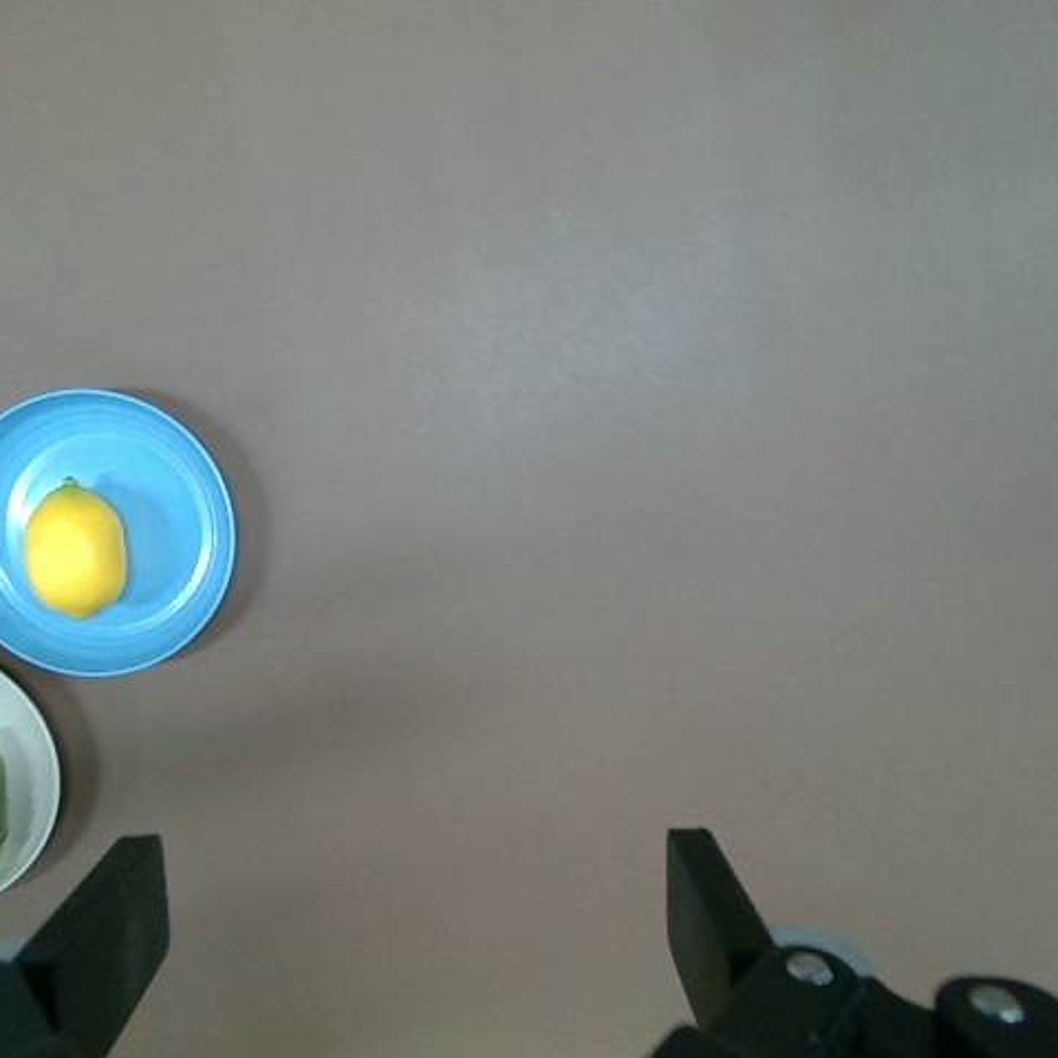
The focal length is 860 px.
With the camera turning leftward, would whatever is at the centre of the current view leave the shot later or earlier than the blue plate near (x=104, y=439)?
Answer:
earlier
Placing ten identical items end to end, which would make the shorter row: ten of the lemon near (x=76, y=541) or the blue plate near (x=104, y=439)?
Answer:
the lemon
